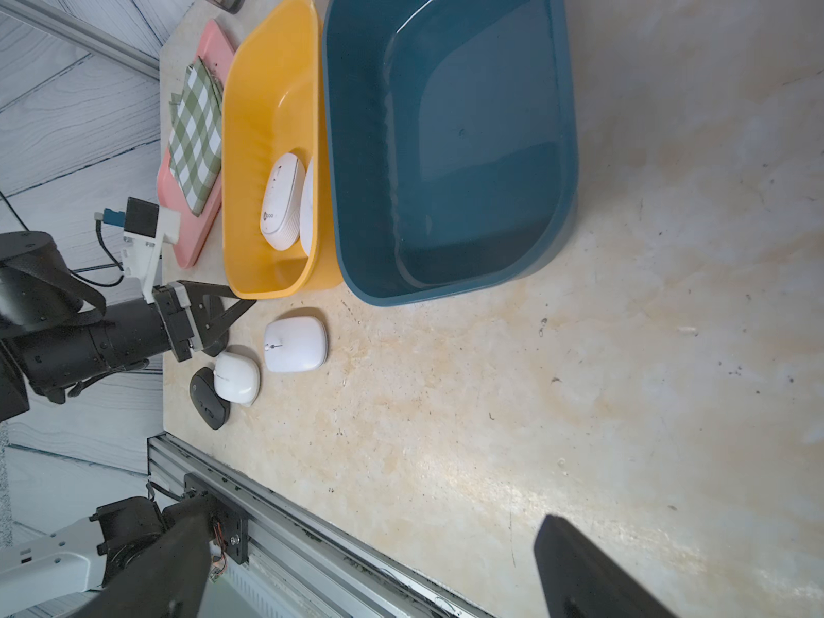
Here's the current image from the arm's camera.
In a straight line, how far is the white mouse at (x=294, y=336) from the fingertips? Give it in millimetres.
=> Close to 303 millimetres.
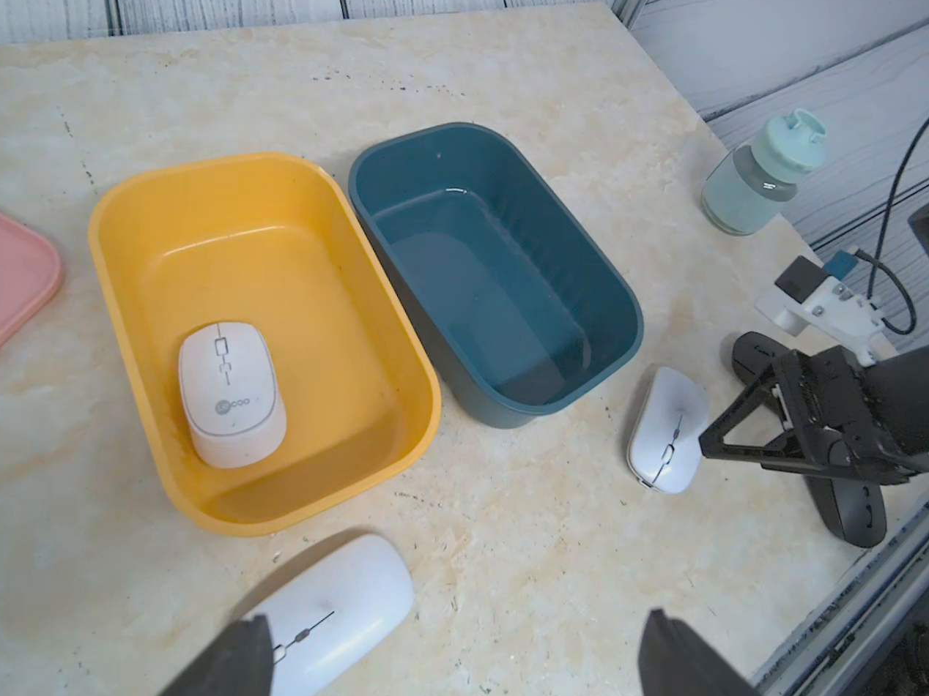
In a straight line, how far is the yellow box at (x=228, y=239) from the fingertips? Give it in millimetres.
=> Close to 359 millimetres.
